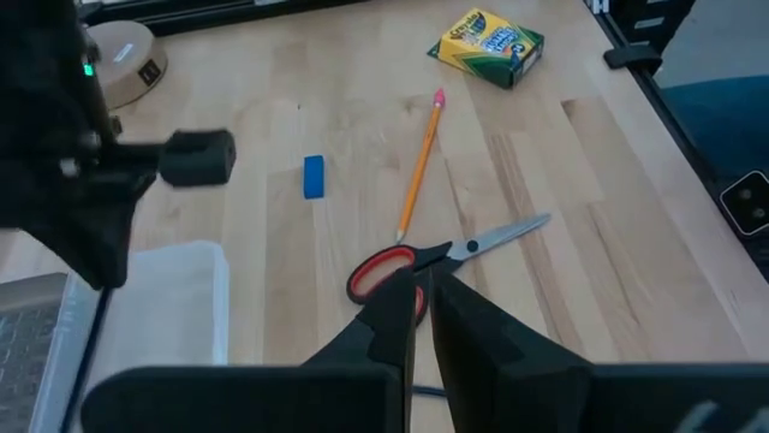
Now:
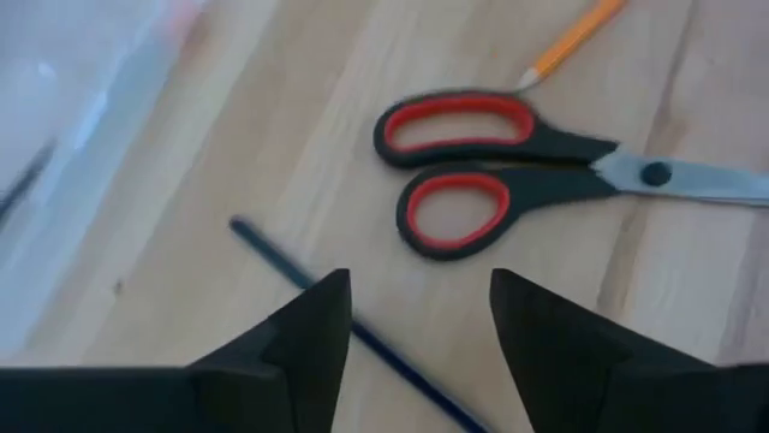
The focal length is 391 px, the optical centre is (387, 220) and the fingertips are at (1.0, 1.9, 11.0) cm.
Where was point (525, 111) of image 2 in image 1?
[407, 248]
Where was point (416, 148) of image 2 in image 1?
[370, 289]
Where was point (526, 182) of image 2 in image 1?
[425, 278]
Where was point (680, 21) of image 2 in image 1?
[446, 178]
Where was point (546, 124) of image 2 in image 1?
[418, 249]
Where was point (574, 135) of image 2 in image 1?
[433, 247]
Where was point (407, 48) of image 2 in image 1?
[340, 248]
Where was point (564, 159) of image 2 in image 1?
[434, 259]
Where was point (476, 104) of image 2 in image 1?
[385, 256]
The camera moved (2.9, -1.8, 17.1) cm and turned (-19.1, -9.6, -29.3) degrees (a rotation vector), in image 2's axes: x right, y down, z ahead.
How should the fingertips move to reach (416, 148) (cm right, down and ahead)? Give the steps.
In image 1: (370, 289)
Lens distortion: small
With the camera's turn undone = (370, 289) rotated by (19.1, 9.6, 29.3) degrees = (435, 162)
Parallax in x = 435 - 416 = 19 px
Pixels from centre = 435 - 387 = 48 px
Depth = (focal length · move right - pixels from centre · move ahead) / parallax = (391 · 2.9 - 48 · 17.1) / 19 = (1133.9 - 820.8) / 19 = 313.1 / 19 = 16.5 cm
Right of the camera = (x - centre x) · depth / focal length = (416 - 387) · 16.5 / 391 = 1.2 cm
Down from the camera = (y - centre y) · depth / focal length = (148 - 220) · 16.5 / 391 = -3.0 cm
From the fingertips = (right, down, depth) - fingertips = (1.2, -3.0, 16.5) - (1.0, 1.9, 11.0) = (0.2, -4.9, 5.5) cm
Between the fingers? no
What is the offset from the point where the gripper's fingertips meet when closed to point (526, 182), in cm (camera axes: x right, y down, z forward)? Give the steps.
In image 1: (425, 278)
Lens distortion: small
With the camera's turn undone = (425, 278) rotated by (19.1, 9.6, 29.3) degrees = (489, 180)
Parallax in x = 489 - 526 = -37 px
Pixels from centre = 489 - 387 = 102 px
Depth = (focal length · move right - pixels from centre · move ahead) / parallax = (391 · 2.9 - 102 · 17.1) / (-37) = (1133.9 - 1744.2) / (-37) = -610.3 / (-37) = 16.5 cm
Right of the camera = (x - centre x) · depth / focal length = (526 - 387) · 16.5 / 391 = 5.9 cm
Down from the camera = (y - centre y) · depth / focal length = (182 - 220) · 16.5 / 391 = -1.6 cm
From the fingertips = (right, down, depth) - fingertips = (5.9, -1.6, 16.5) - (1.0, 1.9, 11.0) = (4.9, -3.5, 5.5) cm
Between the fingers? no
